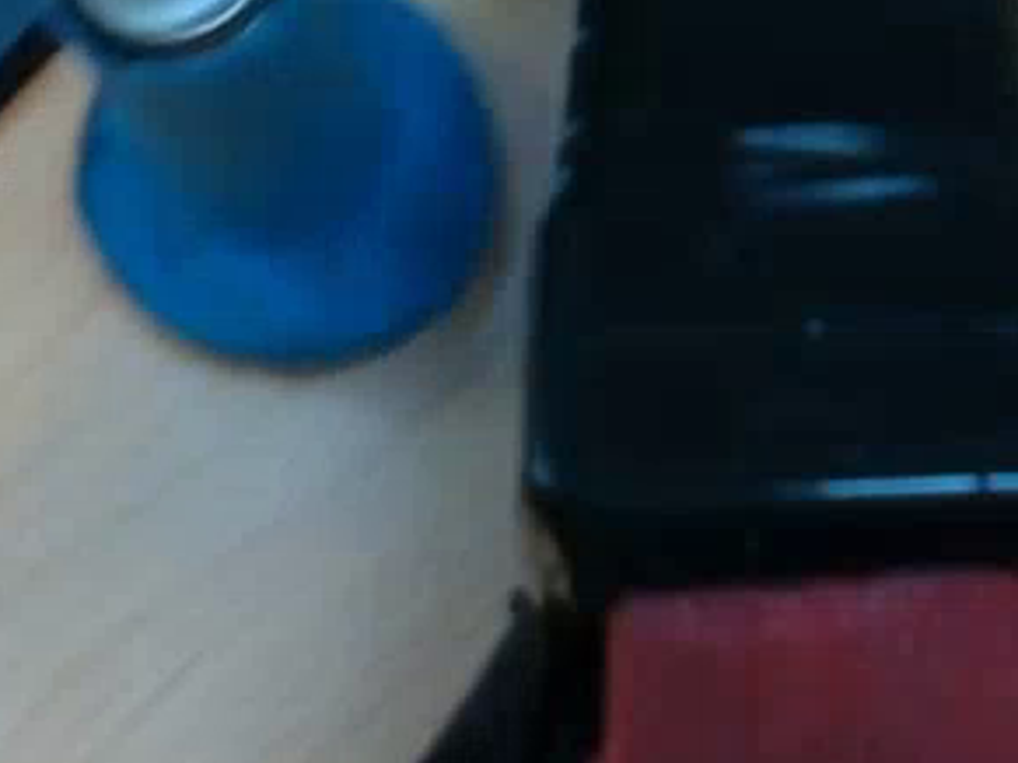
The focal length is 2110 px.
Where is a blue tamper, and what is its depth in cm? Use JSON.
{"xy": [285, 152], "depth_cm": 22.6}
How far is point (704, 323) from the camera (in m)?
0.091
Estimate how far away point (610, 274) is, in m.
0.092
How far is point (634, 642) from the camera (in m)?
0.090
